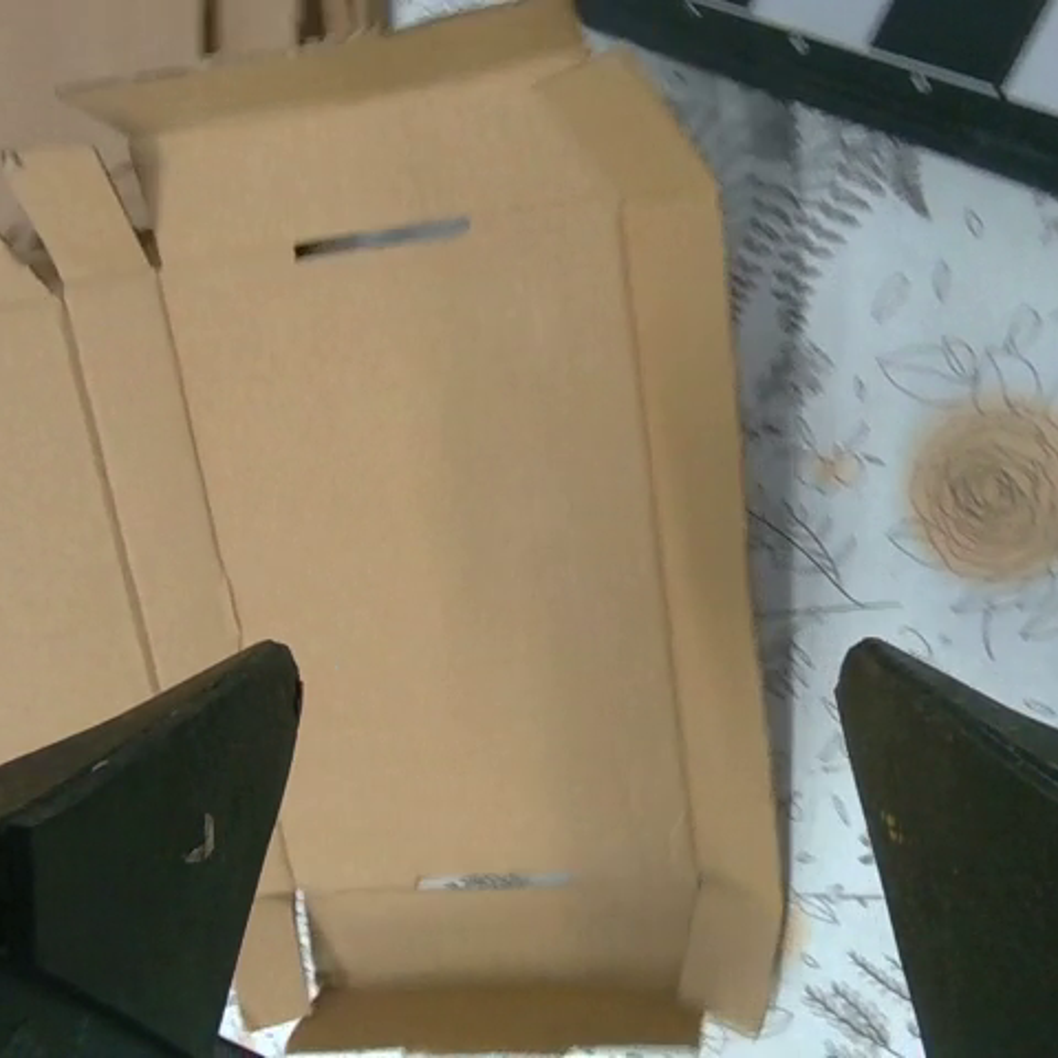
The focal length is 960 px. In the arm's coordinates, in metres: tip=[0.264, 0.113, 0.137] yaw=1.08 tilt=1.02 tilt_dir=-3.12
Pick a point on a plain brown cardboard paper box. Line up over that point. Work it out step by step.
Plain brown cardboard paper box: pixel (366, 452)
Going straight down, the gripper lands at: (883, 592)
Error right in the image ≈ -0.115 m
Error up in the image ≈ 0.038 m
Image right, in the arm's axes = (cos(yaw), sin(yaw)) = (cos(1.08), sin(1.08)) = (0.471, 0.882)
Image up, in the arm's axes = (-sin(yaw), cos(yaw)) = (-0.882, 0.471)
Move = error right · image right + error up · image up = -0.115 · (0.471, 0.882) + 0.038 · (-0.882, 0.471) = (-0.088, -0.084) m
Goal = tip + move = (0.264, 0.113) + (-0.088, -0.084) = (0.176, 0.029) m
Length of the move = √((-0.088)² + (-0.084)²) = 0.122 m
Already lined up (within 0.02 m)? 0.122 ≥ 0.02, so no
